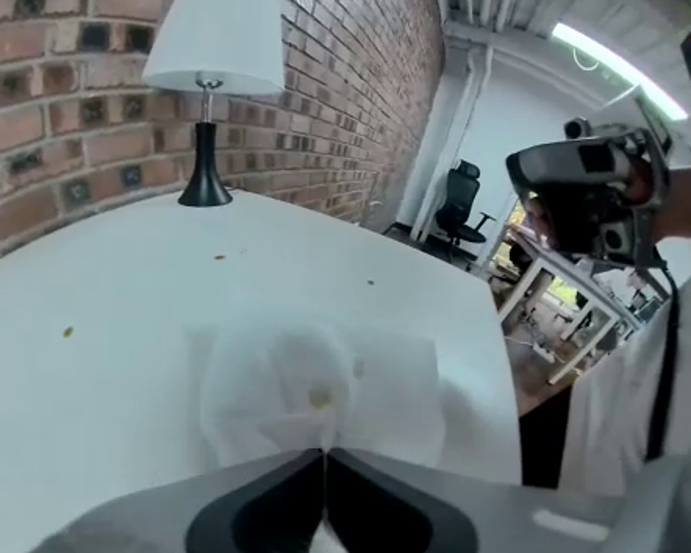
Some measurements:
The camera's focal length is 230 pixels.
Input: What depth would a depth sensor at the camera report for the point at (505, 206)? Use m. Answer in a sentence.
Output: The estimated depth of the point at (505, 206) from the camera is 2.66m.
Input: Point to a tissue.
Output: (318, 383)
